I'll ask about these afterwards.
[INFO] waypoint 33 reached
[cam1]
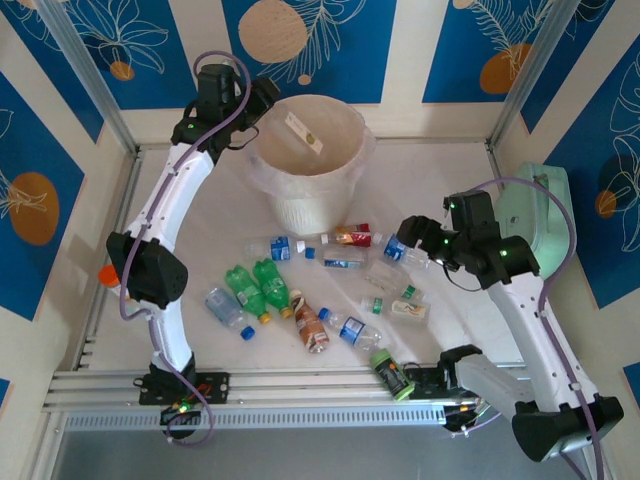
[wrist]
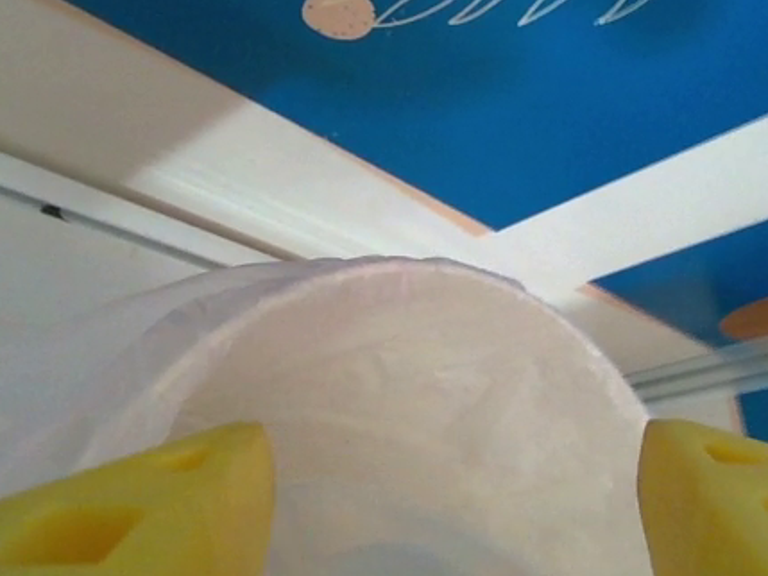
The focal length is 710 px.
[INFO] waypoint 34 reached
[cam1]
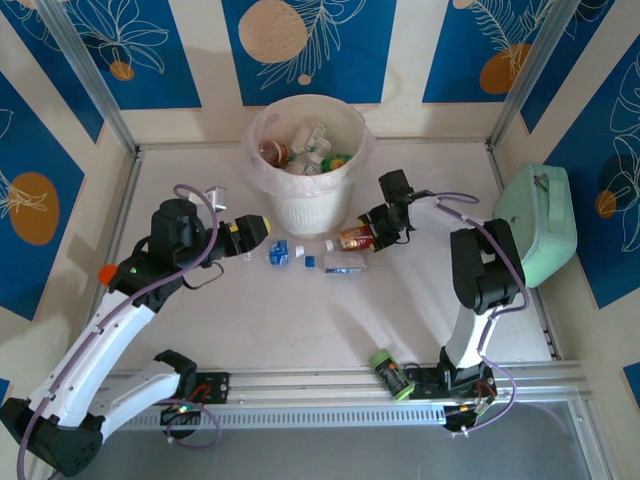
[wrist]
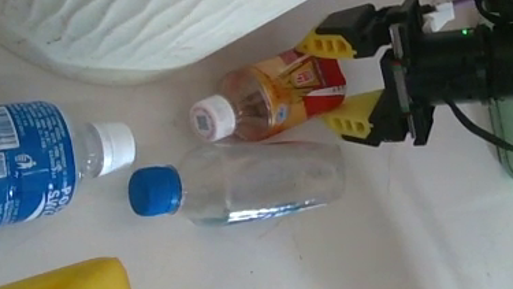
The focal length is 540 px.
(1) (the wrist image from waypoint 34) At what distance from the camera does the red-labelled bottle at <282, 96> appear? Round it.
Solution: 0.40 meters
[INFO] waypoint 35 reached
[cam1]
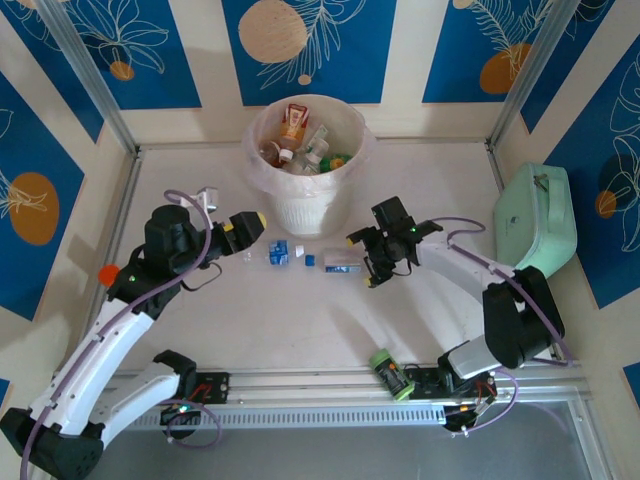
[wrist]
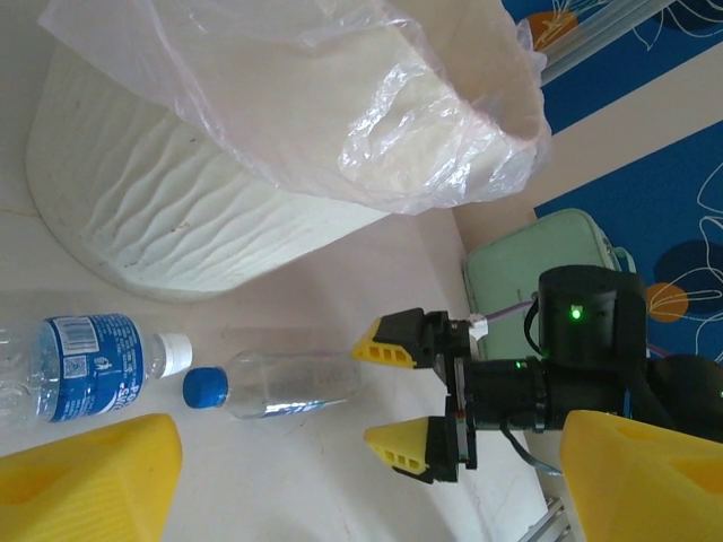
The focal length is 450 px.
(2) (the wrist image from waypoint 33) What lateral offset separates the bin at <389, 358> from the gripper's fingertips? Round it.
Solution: 0.02 meters to the left
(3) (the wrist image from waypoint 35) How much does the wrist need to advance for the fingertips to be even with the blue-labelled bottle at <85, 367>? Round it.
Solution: 0.14 meters
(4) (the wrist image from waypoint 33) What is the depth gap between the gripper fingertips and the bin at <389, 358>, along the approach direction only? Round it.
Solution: 0.13 meters
